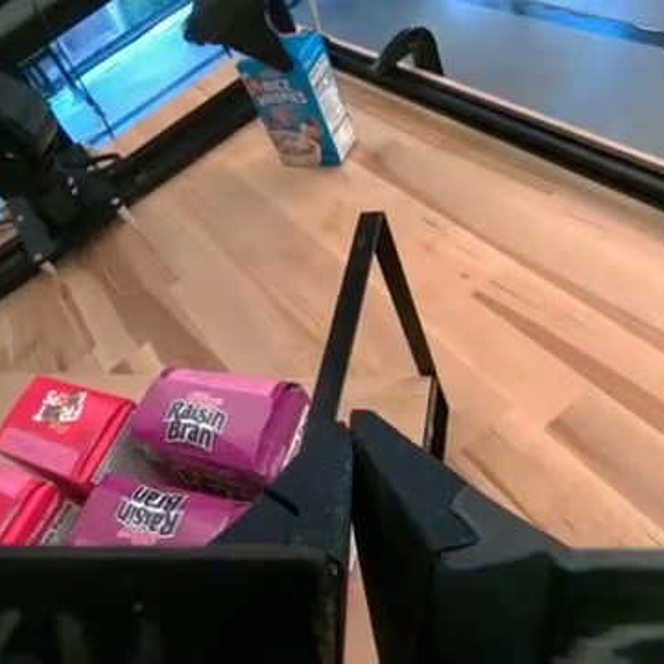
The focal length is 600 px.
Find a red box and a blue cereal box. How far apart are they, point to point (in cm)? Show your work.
Red box: pixel (59, 434), depth ≈ 27.4 cm
Blue cereal box: pixel (305, 118), depth ≈ 57.3 cm
Offset in the image plane ≈ 27.9 cm
Depth offset = 57.3 - 27.4 = 29.9 cm
Total distance = √(offset in the image plane² + depth offset²) = √(27.9² + 29.9²) = 40.9 cm
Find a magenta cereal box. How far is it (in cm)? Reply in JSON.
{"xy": [137, 513], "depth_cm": 22.6}
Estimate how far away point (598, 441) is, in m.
0.350
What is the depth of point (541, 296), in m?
0.426
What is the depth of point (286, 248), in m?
0.559
